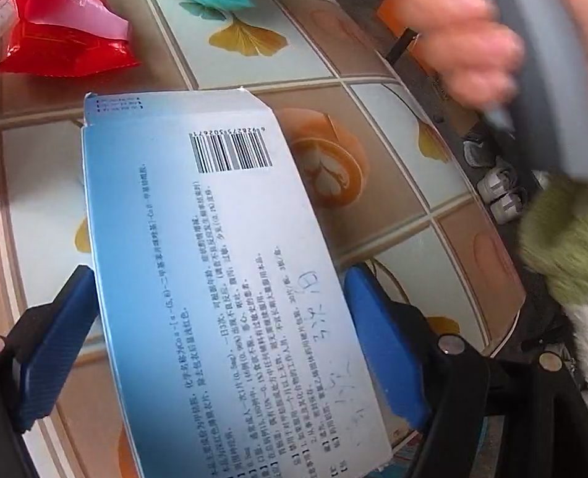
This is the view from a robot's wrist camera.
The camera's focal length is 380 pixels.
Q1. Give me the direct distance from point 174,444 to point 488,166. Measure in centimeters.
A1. The distance is about 143.4 cm.

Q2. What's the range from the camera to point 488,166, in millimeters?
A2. It's roughly 1265 mm from the lens.

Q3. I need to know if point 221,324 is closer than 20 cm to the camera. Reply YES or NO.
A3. YES.

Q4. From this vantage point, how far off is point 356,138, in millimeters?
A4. Estimated at 205 mm.

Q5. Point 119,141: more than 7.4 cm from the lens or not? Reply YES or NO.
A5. YES.

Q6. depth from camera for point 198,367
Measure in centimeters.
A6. Point 198,367 sits about 9.4 cm away.

